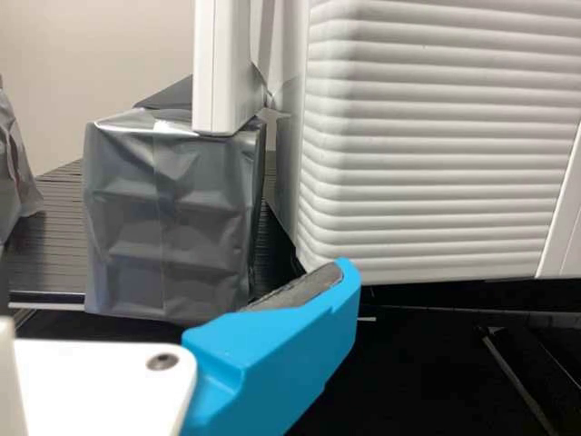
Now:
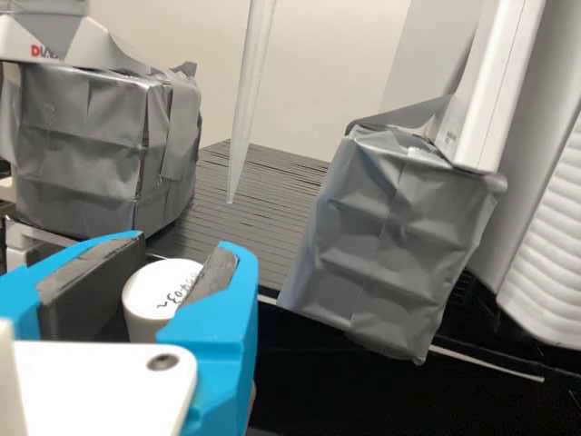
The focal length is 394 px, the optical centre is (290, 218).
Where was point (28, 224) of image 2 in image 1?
out of view
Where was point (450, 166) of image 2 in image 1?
[196, 134]
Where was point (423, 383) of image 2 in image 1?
hidden
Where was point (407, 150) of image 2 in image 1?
[155, 125]
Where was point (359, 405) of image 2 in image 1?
hidden
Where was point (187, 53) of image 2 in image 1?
[44, 63]
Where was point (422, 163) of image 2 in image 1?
[168, 135]
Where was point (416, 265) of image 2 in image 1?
[203, 239]
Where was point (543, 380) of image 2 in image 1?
[375, 319]
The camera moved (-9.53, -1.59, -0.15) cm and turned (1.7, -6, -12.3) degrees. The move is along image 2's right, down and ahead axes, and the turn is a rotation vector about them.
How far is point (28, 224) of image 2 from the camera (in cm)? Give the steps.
Match in image 1: out of view, so can't triangulate
Depth ~ 28.9 cm
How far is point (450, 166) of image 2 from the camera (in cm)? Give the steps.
Match in image 1: (196, 134)
Lens distortion: small
With the camera's turn undone = (196, 134) rotated by (-1.7, 6, 12.3) degrees = (257, 134)
Disparity in x = 257 - 450 = -193 px
Pixels from centre = 257 - 290 = -33 px
Depth = (focal length * move right - pixels from centre * move ahead) / disparity = (394 * (-9.53) - (-33) * (-0.15)) / (-193) = (-3754.82 - 4.95) / (-193) = -3759.77 / (-193) = 19.5 cm
